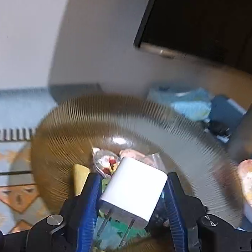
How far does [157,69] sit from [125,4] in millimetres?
168

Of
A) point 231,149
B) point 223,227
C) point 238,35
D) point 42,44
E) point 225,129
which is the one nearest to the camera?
point 223,227

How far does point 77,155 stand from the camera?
0.983 feet

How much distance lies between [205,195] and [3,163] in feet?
0.95

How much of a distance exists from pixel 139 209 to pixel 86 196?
0.03 meters

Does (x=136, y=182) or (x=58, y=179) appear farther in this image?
(x=58, y=179)

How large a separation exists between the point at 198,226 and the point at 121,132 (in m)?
0.29

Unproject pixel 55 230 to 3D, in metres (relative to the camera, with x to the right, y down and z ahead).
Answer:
(-0.027, 0.040, 0.073)

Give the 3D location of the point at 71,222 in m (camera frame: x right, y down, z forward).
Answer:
(-0.022, 0.038, 0.079)

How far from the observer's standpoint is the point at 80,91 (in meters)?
0.41

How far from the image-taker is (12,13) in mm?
271

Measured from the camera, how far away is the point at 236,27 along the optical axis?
13.38 inches

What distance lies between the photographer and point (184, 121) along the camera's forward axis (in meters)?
0.36

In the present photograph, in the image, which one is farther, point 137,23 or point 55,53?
point 137,23

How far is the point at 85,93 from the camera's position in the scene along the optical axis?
41.4 cm

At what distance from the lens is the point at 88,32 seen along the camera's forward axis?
34.8 centimetres

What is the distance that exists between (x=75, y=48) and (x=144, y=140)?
0.658 ft

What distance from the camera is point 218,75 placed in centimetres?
56.2

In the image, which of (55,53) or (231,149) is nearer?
(55,53)

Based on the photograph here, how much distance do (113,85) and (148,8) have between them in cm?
20.2

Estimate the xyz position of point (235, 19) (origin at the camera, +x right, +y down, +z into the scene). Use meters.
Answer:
(0.198, -0.193, 0.327)

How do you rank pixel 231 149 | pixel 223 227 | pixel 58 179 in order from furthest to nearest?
pixel 231 149 → pixel 58 179 → pixel 223 227

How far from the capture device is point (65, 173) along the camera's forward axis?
10.51 inches
